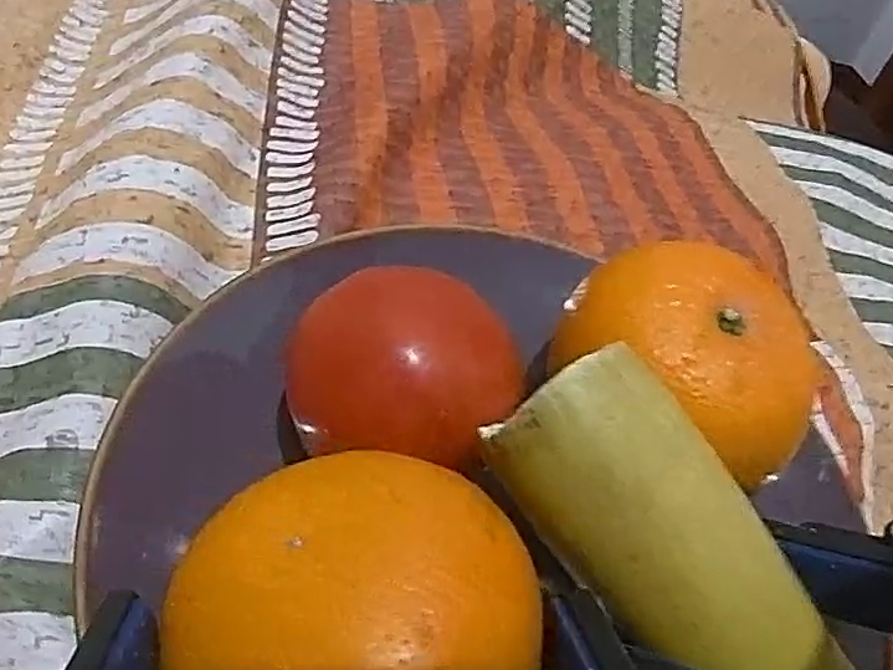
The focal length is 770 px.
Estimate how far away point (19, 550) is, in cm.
14.0
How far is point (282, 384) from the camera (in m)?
0.170
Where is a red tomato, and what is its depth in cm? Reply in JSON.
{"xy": [405, 368], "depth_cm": 14.2}
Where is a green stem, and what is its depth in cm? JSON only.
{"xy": [732, 323], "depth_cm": 15.1}
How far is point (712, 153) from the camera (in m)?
0.275
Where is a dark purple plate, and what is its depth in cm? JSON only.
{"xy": [132, 480], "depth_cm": 14.7}
